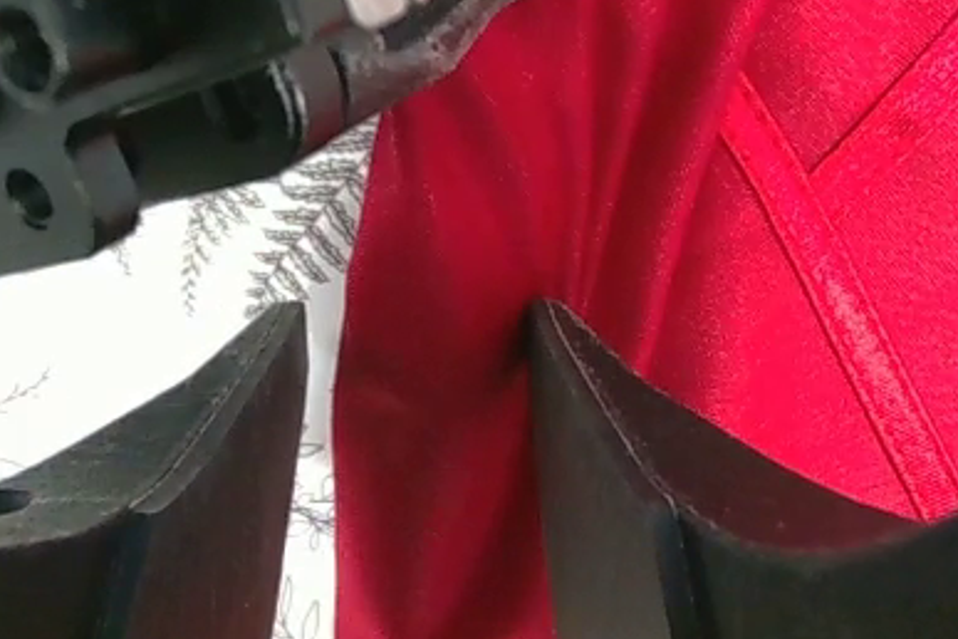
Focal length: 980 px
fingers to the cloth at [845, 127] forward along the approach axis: 0.8 inches
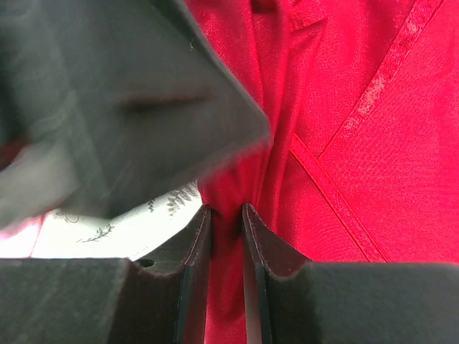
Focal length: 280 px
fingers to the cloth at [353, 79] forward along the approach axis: 1.9 inches
